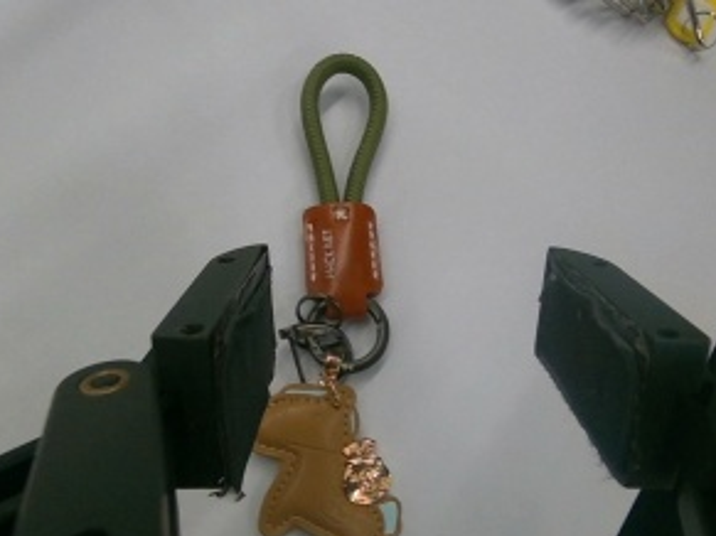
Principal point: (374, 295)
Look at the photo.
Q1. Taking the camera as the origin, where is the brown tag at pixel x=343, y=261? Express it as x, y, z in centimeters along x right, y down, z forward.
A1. (-1.0, -1.1, 17.8)

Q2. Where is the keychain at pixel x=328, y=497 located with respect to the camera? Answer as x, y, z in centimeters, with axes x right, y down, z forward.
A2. (-1.3, 5.9, 15.6)

